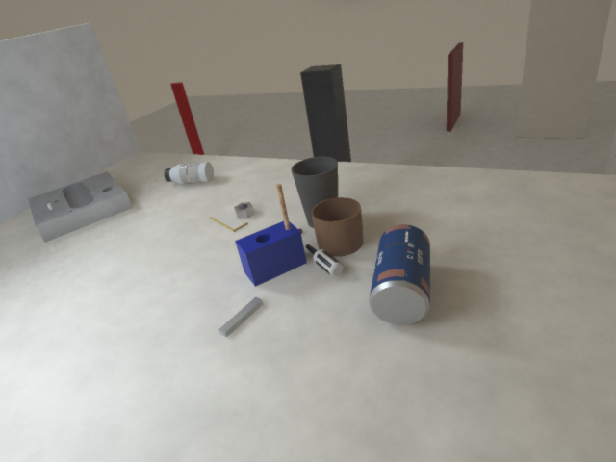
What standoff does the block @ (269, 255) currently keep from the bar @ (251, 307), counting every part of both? 3 cm
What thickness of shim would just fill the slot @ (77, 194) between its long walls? 5 cm
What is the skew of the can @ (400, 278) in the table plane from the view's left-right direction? 76 deg
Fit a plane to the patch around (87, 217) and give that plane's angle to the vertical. 0 deg
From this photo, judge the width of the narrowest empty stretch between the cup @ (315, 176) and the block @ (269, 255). 6 cm
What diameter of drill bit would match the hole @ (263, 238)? 2 cm
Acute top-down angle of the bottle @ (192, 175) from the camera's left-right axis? 10 deg
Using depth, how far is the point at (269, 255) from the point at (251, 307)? 8 cm
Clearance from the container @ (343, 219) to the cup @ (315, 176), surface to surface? 1 cm
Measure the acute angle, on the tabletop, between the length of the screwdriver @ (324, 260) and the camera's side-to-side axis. 59 deg
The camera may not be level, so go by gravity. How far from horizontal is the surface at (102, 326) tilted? 0 deg
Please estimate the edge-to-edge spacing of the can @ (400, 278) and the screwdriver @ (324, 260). 5 cm
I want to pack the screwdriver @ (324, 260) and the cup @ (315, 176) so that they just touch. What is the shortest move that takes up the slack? 6 cm
